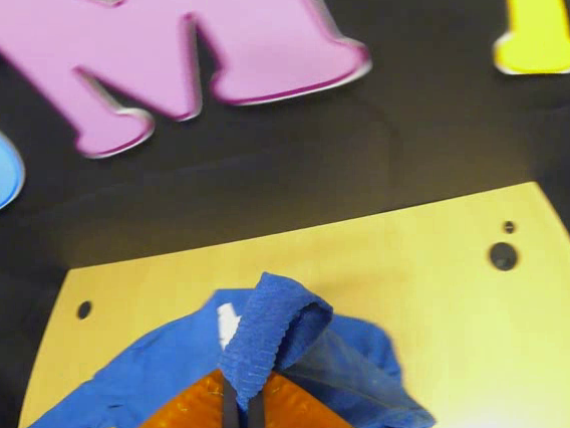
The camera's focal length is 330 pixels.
### Roughly how far is the yellow table at pixel x=485, y=346 from the surface at x=339, y=149 in the actual scene? Roughly is fine.
roughly 35 centimetres

### How far into the scene is the yellow table at pixel x=485, y=346, counting from the camera? Roughly is fine.
roughly 33 centimetres

### Range to the surface at x=449, y=191? Roughly is fine.
roughly 49 centimetres

### Give me the range from the camera to the surface at x=339, y=149. Roughly is fine.
roughly 39 centimetres

